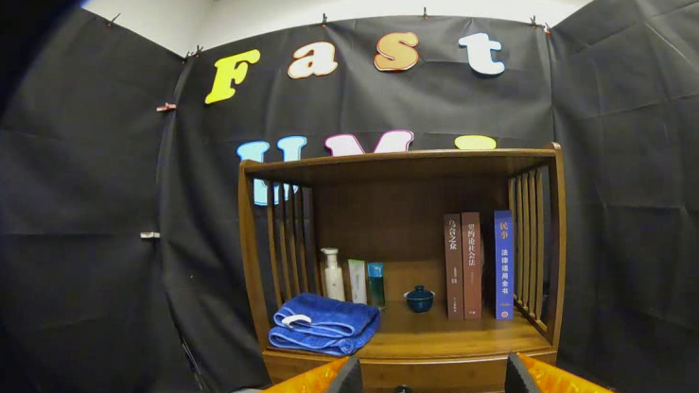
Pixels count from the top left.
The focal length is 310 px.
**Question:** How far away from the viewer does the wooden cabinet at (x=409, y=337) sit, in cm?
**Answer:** That's 53.6 cm.

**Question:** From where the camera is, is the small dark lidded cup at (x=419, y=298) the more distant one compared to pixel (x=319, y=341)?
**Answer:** yes

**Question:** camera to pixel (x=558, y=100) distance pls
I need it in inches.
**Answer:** Estimated at 43.0 in.

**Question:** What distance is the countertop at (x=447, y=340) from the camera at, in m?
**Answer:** 0.496 m, roughly.

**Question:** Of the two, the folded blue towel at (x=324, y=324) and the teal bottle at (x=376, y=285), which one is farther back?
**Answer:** It would be the teal bottle.

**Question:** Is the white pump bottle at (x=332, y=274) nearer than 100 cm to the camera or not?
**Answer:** yes

